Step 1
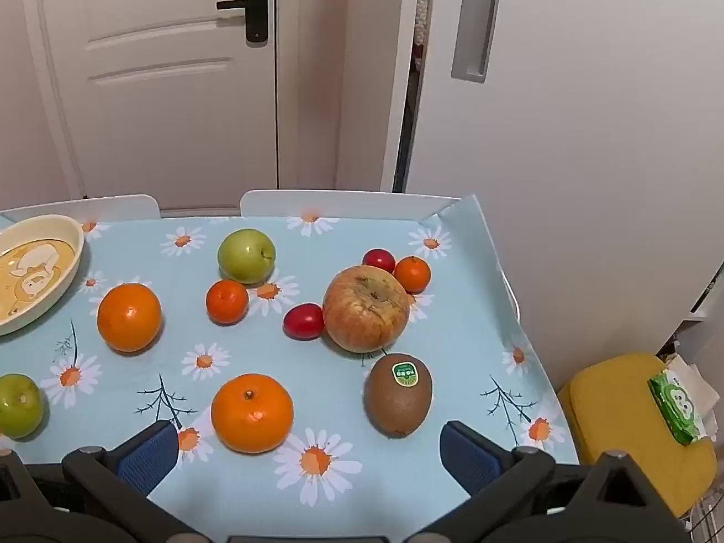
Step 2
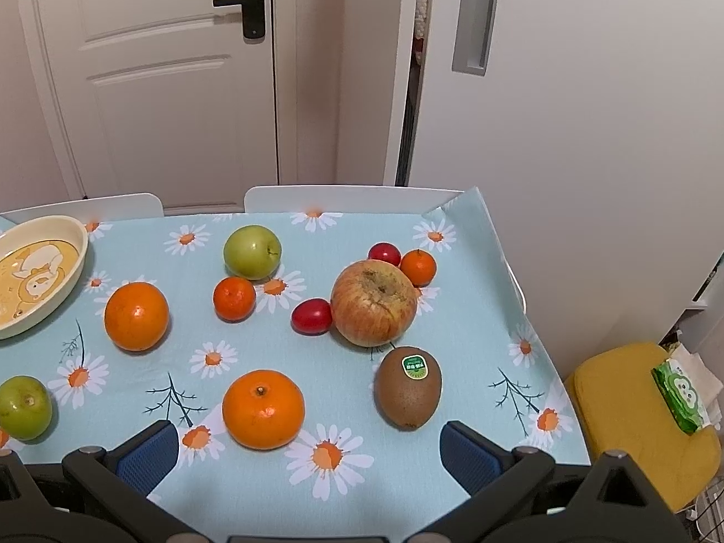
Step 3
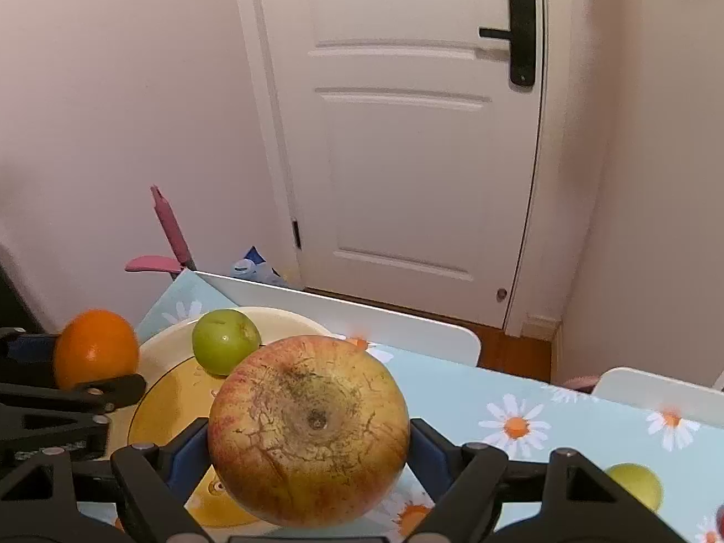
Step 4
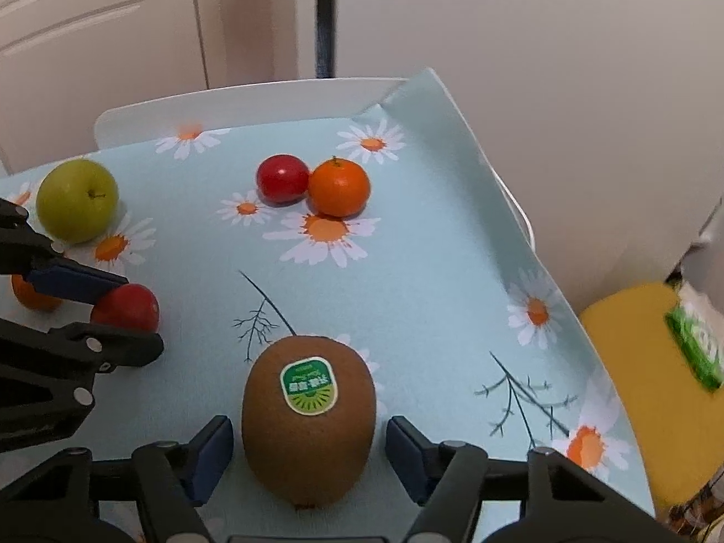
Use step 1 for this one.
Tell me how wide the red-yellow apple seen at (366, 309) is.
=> Around 6.9 centimetres across.
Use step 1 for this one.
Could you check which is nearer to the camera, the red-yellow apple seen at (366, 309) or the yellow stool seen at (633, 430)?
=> The red-yellow apple is nearer.
